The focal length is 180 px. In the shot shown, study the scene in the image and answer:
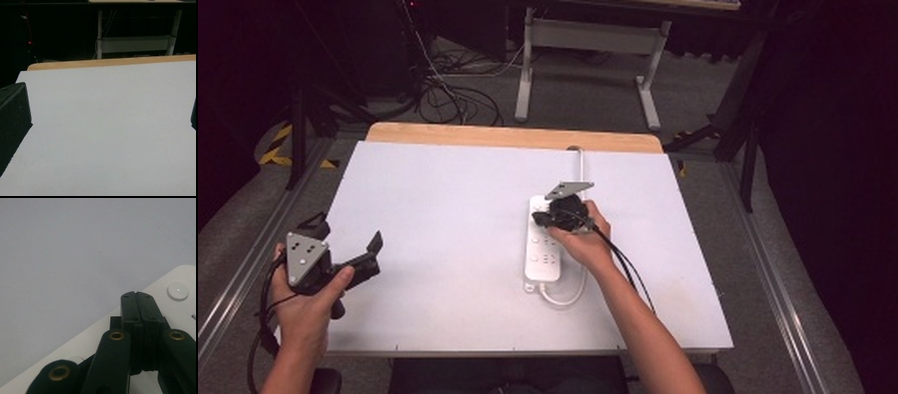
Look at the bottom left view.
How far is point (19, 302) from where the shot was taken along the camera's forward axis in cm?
16.9

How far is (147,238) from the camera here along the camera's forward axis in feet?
0.660

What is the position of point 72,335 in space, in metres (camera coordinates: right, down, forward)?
(-0.020, 0.032, 0.147)

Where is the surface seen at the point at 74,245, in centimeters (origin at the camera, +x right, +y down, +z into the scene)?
(-2.6, -5.7, 20.5)

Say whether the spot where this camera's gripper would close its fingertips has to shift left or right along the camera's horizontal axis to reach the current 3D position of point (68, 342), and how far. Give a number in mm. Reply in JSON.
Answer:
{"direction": "left", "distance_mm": 38}

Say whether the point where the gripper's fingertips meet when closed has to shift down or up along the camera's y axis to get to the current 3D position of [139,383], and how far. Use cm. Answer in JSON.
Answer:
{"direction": "down", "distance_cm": 3.3}

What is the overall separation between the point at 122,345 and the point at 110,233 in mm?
174

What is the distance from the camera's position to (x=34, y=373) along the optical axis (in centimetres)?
10.5

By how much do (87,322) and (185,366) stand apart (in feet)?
0.348

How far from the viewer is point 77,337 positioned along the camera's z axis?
114mm

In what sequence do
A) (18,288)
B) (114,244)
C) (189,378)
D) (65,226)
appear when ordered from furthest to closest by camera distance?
(65,226) → (114,244) → (18,288) → (189,378)

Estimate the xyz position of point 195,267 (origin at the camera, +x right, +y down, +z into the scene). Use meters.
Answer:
(0.077, -0.022, 0.133)

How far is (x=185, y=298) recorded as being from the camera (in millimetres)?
119

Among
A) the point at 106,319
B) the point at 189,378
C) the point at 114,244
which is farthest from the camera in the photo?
the point at 114,244

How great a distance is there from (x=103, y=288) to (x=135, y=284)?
0.031 m

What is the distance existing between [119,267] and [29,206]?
0.169 meters

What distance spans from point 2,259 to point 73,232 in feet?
0.277

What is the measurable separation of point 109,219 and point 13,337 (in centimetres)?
17.3

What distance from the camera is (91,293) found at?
0.168 meters

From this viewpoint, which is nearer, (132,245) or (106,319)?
(106,319)

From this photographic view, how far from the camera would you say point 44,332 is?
151 millimetres

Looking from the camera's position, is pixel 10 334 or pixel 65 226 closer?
pixel 10 334

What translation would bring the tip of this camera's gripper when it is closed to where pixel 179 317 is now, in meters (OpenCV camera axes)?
(0.034, 0.008, 0.002)

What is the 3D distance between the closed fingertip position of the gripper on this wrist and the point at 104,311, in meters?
0.048

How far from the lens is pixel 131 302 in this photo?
89 mm

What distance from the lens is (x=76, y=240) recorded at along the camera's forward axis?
0.209 m
